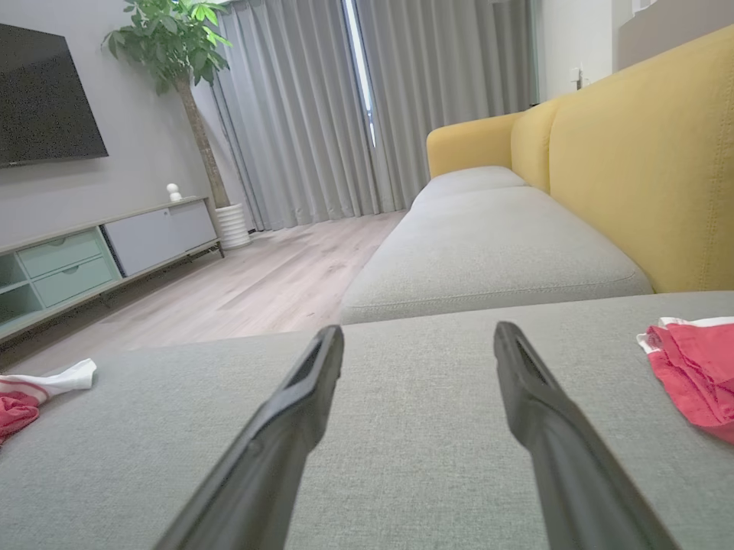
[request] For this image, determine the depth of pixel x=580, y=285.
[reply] about 0.57 m
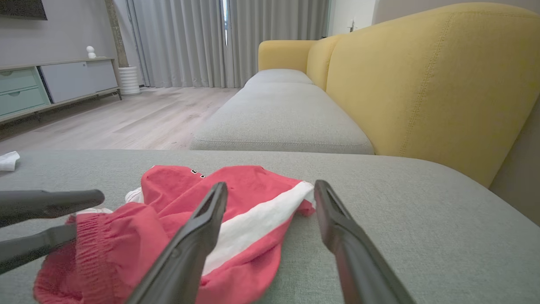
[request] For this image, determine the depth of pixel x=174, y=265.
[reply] about 0.06 m
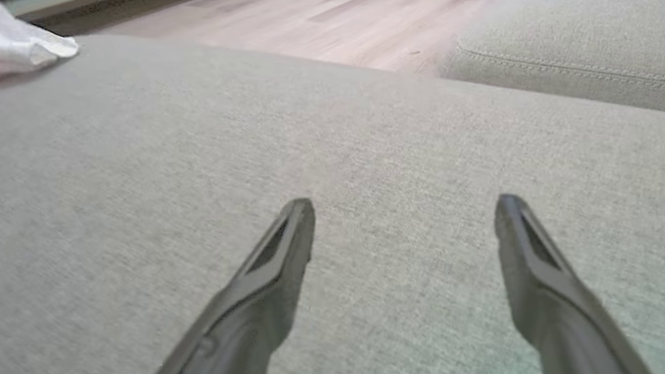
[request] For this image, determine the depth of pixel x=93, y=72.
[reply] about 0.38 m
